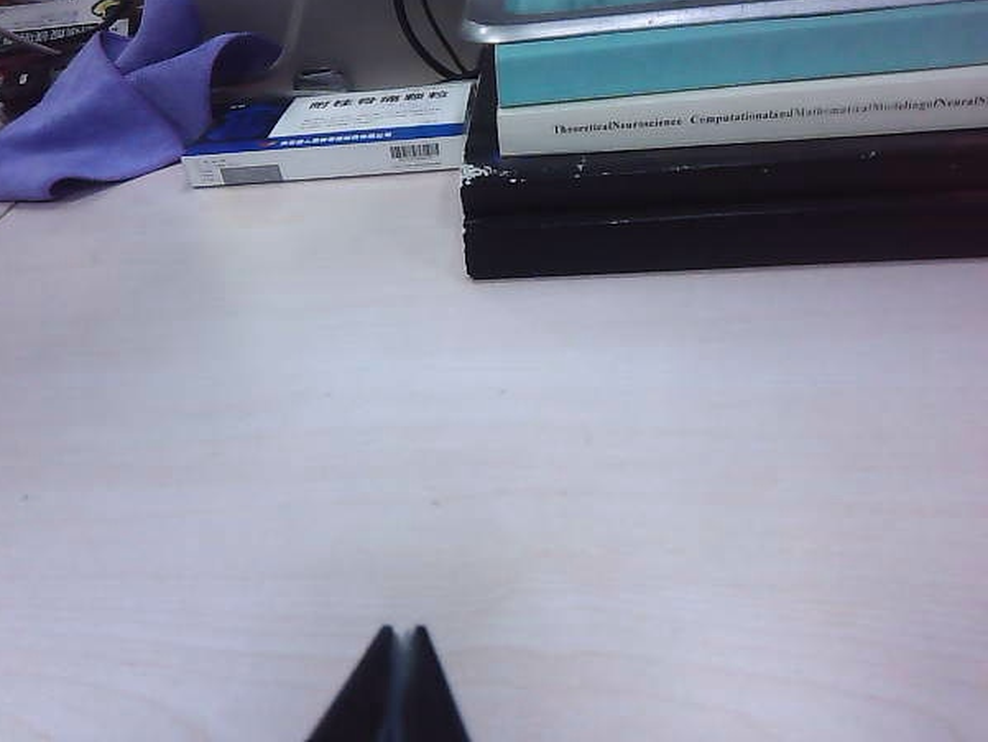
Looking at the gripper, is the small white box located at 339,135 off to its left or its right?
left
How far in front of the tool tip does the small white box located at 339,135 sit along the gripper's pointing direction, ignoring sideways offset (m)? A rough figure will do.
0.42
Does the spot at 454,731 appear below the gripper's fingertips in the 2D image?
yes
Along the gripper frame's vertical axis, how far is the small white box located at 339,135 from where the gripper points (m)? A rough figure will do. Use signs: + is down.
0.06
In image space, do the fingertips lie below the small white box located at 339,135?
yes
